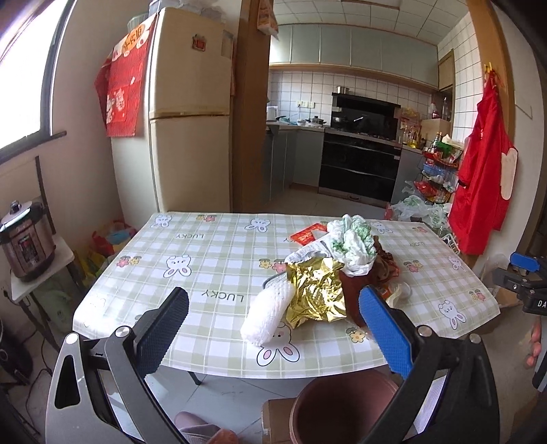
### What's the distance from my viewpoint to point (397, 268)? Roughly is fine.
Around 0.47 m.

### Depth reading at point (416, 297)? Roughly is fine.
It's 0.42 m away.

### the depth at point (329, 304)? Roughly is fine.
About 0.37 m from the camera.

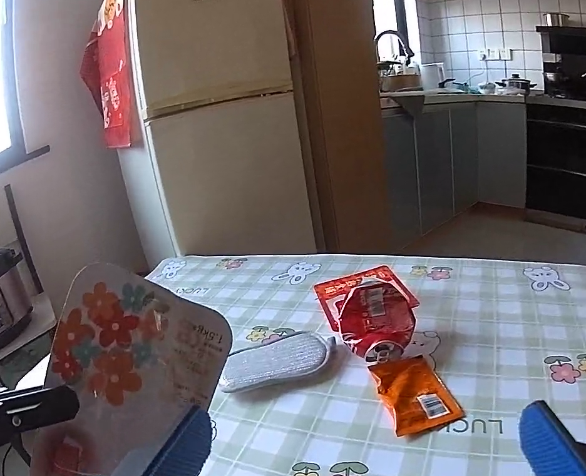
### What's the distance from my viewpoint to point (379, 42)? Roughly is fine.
Around 2.20 m.

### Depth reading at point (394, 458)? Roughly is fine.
It's 0.32 m away.

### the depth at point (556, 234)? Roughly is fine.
About 1.83 m from the camera.

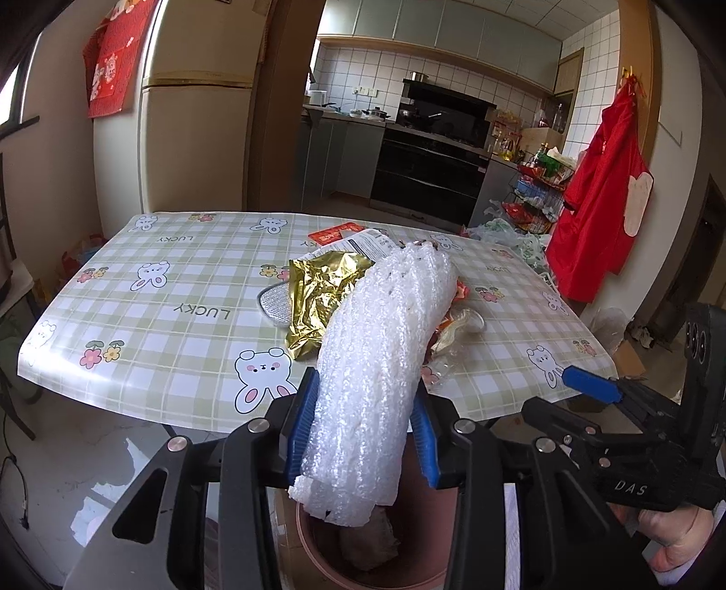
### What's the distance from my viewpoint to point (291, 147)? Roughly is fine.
Around 1.15 m.

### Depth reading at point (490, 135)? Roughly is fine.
It's 2.10 m away.

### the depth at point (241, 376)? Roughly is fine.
About 0.30 m from the camera.

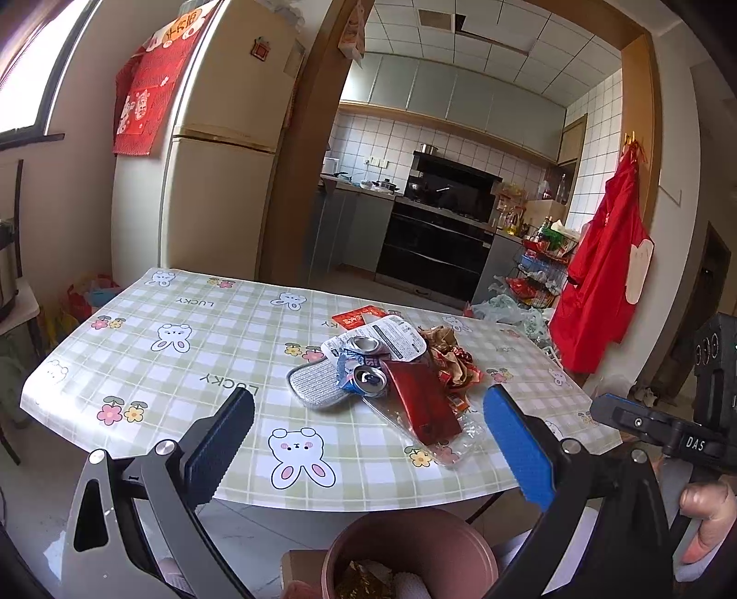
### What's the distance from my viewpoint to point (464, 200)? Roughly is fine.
Around 2.51 m.

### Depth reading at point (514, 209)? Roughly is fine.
It's 2.38 m away.

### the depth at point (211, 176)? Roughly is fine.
About 0.69 m from the camera.

